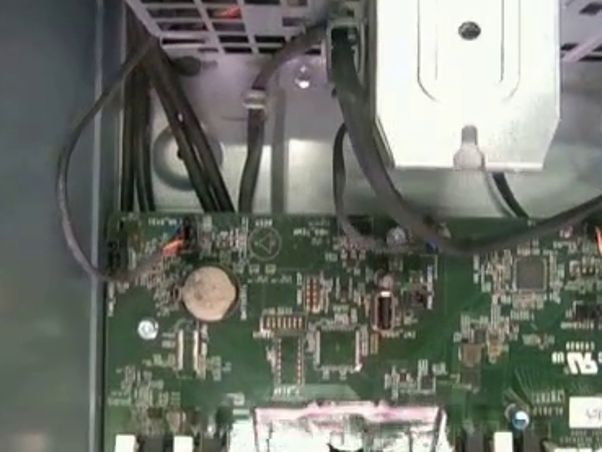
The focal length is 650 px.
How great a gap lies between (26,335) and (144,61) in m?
0.119

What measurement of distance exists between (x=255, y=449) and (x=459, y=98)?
6.12 inches

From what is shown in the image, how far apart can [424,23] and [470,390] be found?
0.475 feet

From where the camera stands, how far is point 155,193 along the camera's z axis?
270 mm

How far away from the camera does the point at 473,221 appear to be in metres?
0.249

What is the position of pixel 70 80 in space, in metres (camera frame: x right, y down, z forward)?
(-0.077, -0.049, 0.221)

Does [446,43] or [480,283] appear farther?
[480,283]

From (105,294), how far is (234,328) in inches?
2.04

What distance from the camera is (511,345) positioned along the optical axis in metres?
0.247

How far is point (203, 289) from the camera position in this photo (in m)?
0.244

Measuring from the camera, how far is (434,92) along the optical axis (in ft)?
0.549

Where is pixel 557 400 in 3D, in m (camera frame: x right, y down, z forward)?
(0.100, 0.068, 0.246)

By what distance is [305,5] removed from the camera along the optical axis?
0.664 ft

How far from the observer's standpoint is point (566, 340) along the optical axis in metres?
0.247

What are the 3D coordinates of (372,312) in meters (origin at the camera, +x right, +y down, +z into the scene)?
(0.028, 0.033, 0.248)

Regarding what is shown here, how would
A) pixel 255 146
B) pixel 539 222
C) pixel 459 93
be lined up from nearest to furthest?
pixel 459 93 → pixel 539 222 → pixel 255 146

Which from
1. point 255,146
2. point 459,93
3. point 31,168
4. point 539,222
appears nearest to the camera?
point 459,93

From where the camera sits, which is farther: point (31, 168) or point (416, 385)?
point (416, 385)

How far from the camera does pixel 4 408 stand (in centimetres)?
17.6

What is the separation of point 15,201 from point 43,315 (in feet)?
0.129

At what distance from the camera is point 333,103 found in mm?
265

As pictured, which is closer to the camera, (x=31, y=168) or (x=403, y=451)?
(x=31, y=168)

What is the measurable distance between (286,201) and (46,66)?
104 millimetres
